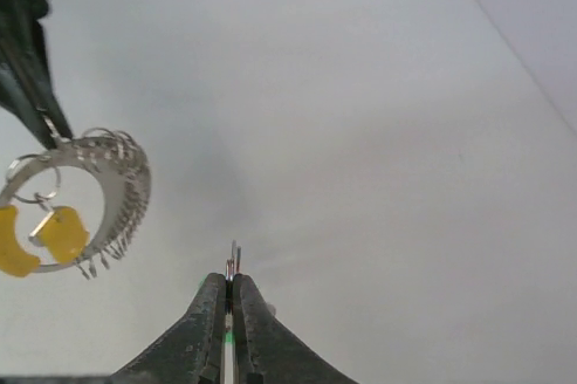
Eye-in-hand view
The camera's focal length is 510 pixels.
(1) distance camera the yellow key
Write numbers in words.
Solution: Twenty-five centimetres
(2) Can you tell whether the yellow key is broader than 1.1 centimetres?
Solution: Yep
